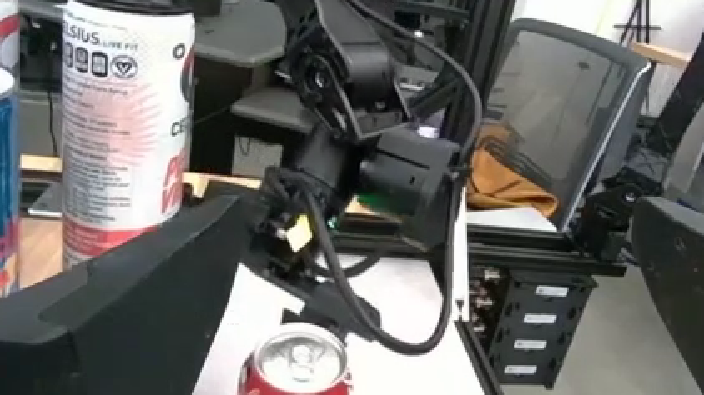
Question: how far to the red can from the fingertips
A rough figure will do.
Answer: Around 6 inches.

